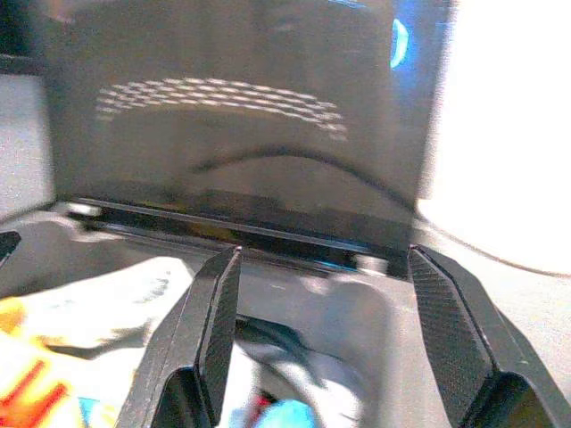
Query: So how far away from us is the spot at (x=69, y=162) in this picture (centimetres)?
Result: Approximately 40.3 centimetres.
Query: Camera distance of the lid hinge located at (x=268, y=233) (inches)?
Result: Approximately 13.4 inches.
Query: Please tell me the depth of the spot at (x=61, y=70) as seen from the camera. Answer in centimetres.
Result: Approximately 37.7 centimetres.
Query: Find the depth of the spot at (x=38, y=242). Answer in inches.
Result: Approximately 14.8 inches.
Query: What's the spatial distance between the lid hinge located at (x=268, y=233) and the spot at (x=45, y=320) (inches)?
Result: Approximately 8.2 inches.
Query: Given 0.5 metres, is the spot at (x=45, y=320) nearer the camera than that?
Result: Yes.
